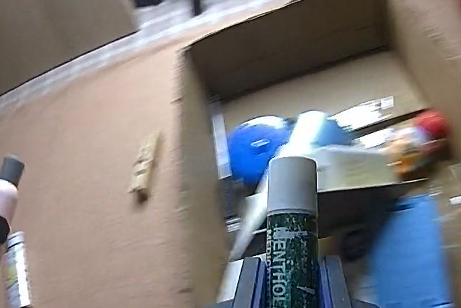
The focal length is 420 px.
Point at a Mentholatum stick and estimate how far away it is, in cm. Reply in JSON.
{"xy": [290, 275], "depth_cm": 11.0}
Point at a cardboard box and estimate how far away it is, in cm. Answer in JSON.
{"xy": [195, 167], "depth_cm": 24.7}
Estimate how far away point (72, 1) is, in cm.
42.9
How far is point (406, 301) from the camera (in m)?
0.18
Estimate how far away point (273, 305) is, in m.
0.11
